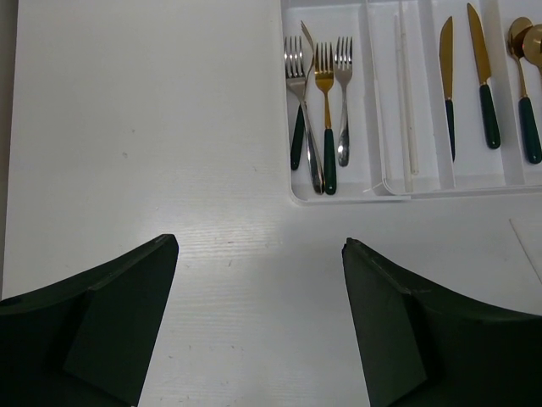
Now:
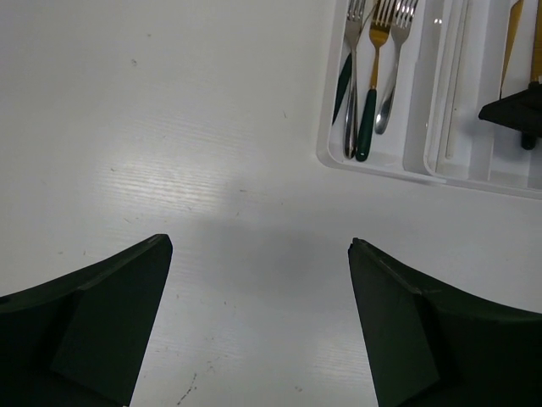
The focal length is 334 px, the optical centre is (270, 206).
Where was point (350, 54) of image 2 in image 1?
[300, 105]
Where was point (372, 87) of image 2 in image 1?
[327, 128]
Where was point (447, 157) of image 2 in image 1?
[413, 173]
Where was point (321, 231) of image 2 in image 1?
[308, 265]
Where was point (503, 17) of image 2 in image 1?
[436, 38]
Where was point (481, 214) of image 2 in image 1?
[464, 219]
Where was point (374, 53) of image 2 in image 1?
[324, 98]
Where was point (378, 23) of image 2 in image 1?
[321, 73]
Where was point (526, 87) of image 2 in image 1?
[477, 92]
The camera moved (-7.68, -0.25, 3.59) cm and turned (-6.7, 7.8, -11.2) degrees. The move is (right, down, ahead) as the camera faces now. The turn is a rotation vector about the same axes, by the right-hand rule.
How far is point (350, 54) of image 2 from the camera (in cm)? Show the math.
In image 1: (300, 105)
Lens distortion: small
With the camera's turn undone = (300, 105) rotated by (6.7, -7.8, 11.2) degrees = (279, 65)
Parallax in x = 279 - 350 = -71 px
Pixels from centre = 279 - 270 = 9 px
Depth = (focal length * move right - pixels from centre * move ahead) / parallax = (334 * (-7.68) - 9 * 3.59) / (-71) = (-2565.12 - 32.31) / (-71) = -2597.43 / (-71) = 36.6 cm
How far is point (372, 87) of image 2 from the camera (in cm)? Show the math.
In image 1: (327, 128)
Lens distortion: small
With the camera's turn undone = (327, 128) rotated by (6.7, -7.8, 11.2) degrees = (300, 96)
Parallax in x = 300 - 372 = -72 px
Pixels from centre = 300 - 270 = 30 px
Depth = (focal length * move right - pixels from centre * move ahead) / parallax = (334 * (-7.68) - 30 * 3.59) / (-72) = (-2565.12 - 107.7) / (-72) = -2672.82 / (-72) = 37.1 cm
